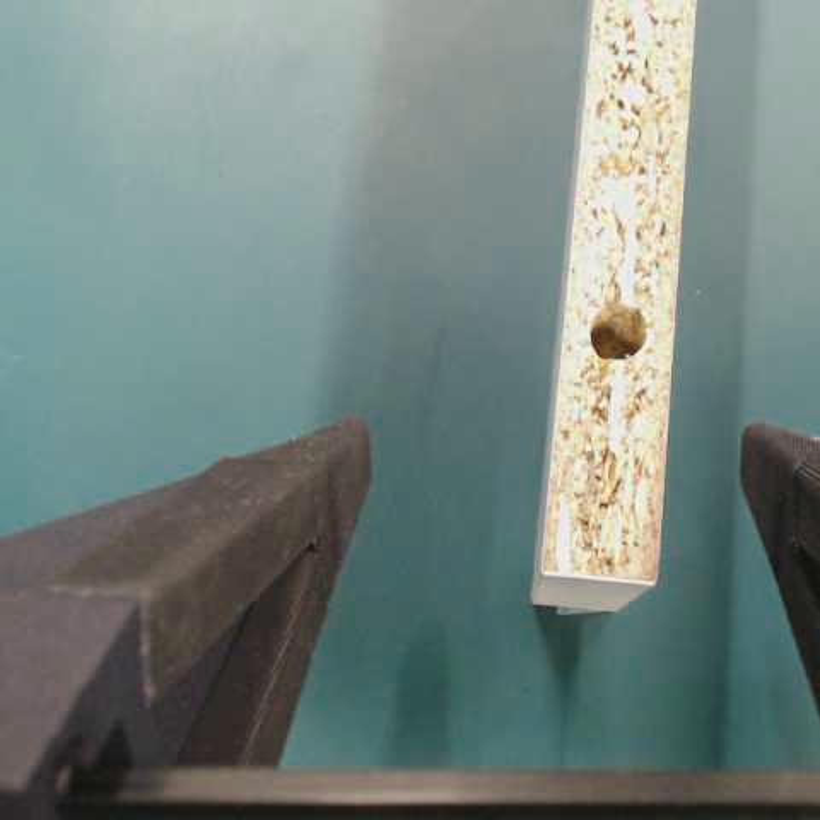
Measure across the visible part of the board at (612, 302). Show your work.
Actual span: about 1.5 cm
Opposite edges: (562, 298), (674, 309)
Span in the image = sqrt((674 - 562)^2 + (309 - 298)^2) = 113 px
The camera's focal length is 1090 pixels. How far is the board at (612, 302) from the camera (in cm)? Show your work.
Depth = focal length * actual span / span in the image = 1090 * 1.5 / 113 = 14.5 cm
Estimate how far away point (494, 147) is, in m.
0.21
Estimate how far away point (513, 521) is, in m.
0.19
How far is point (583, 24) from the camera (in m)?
0.21
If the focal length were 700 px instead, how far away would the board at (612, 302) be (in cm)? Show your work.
Depth = focal length * actual span / span in the image = 700 * 1.5 / 113 = 9.3 cm
